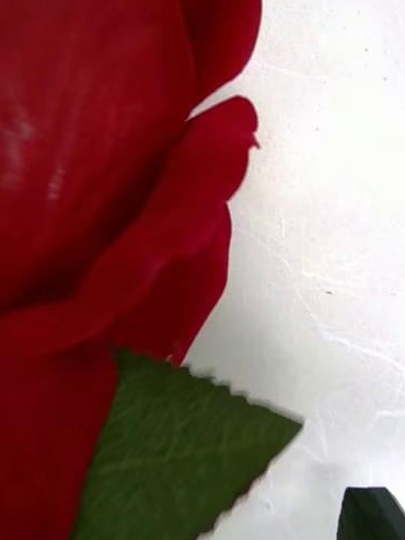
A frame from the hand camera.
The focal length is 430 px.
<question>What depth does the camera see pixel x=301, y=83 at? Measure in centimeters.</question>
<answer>10.2</answer>
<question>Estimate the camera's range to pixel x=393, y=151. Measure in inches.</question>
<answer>4.4</answer>
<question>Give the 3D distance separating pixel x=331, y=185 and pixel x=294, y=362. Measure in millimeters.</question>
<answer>47</answer>
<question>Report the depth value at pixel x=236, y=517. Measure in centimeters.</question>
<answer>12.1</answer>
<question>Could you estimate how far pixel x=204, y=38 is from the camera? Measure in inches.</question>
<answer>3.6</answer>
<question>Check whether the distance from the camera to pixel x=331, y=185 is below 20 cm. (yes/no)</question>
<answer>yes</answer>
